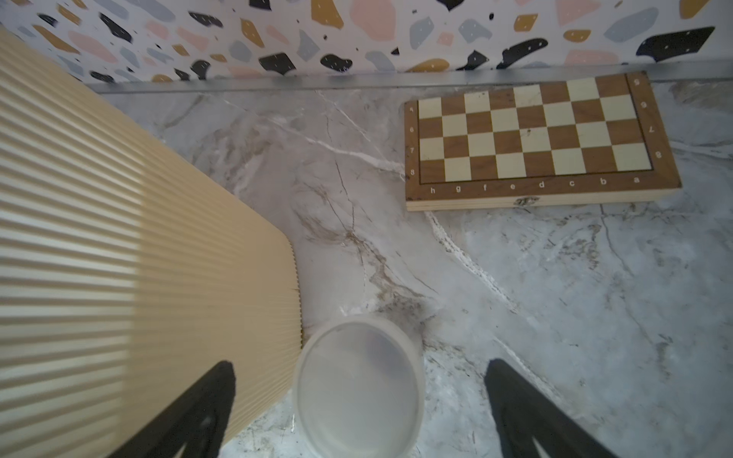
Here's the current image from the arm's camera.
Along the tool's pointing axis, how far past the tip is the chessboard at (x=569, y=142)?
201 mm
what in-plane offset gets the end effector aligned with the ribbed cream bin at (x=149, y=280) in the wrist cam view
left by 100 mm, up by 14 mm
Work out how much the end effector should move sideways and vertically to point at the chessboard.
right by 203 mm, up by 45 mm
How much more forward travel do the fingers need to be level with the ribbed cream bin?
33 mm
